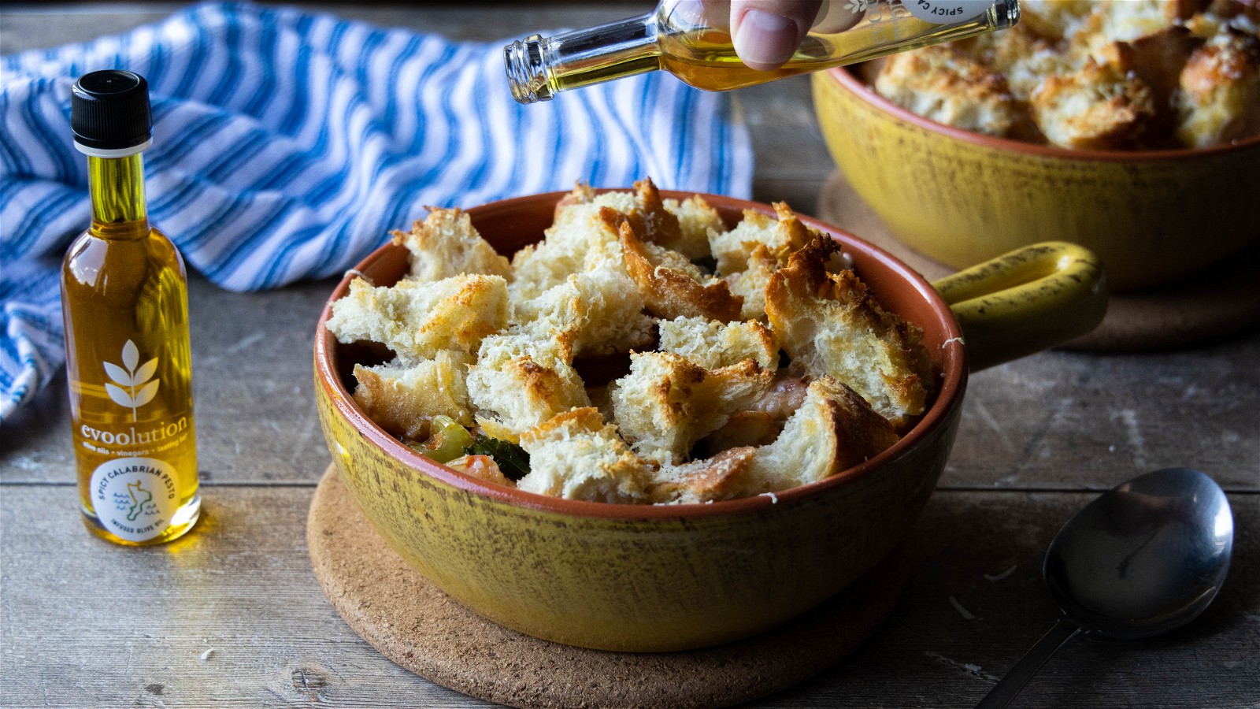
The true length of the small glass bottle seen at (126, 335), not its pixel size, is 14.6cm.
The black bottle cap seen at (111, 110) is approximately 2.4cm in width.
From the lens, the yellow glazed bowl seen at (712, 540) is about 47.7cm away.
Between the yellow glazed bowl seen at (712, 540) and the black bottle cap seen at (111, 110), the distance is 21.2cm.
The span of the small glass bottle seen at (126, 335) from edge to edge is 3.8cm.
